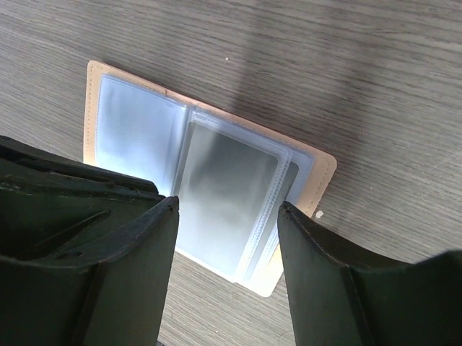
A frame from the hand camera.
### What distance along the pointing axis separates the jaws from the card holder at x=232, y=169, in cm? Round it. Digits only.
2

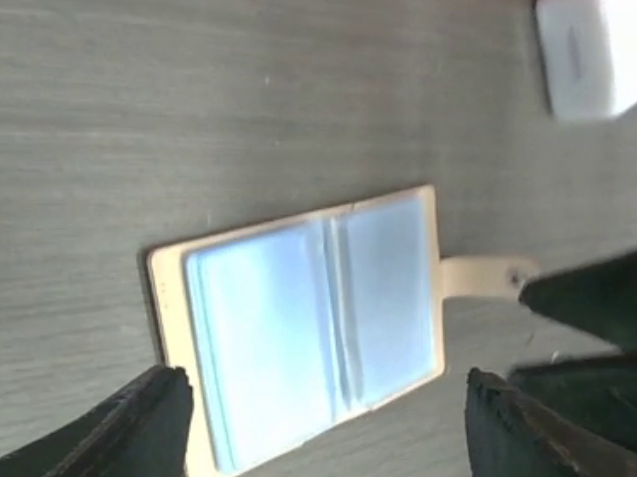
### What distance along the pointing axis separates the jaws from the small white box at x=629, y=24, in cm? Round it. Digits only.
27

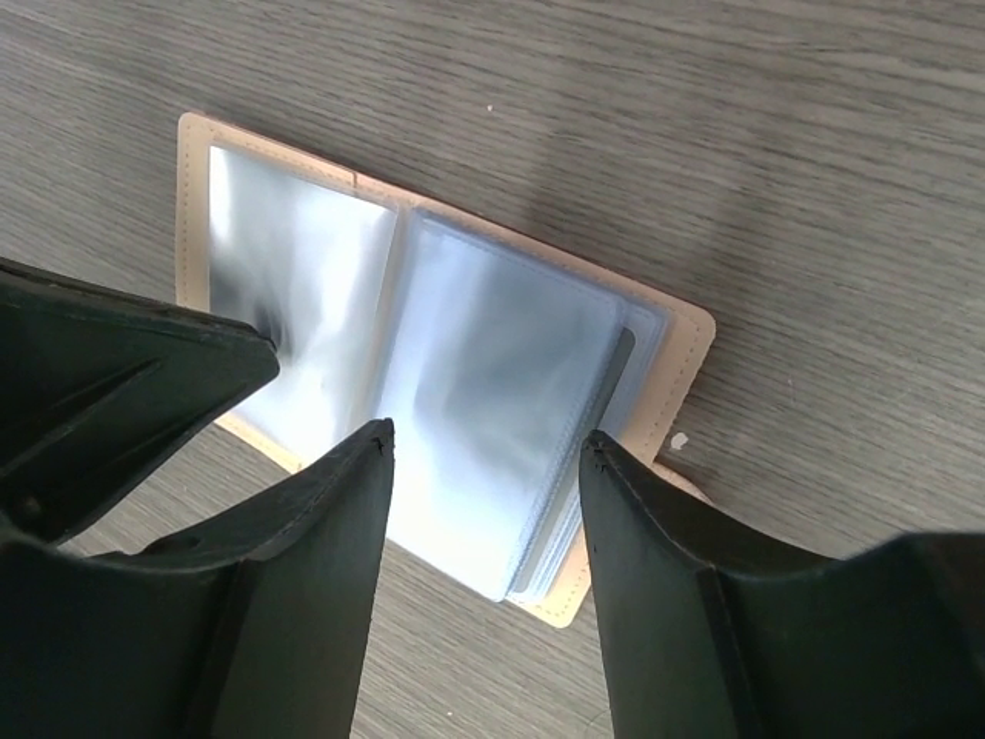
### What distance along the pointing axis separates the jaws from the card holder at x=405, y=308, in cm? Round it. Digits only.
3

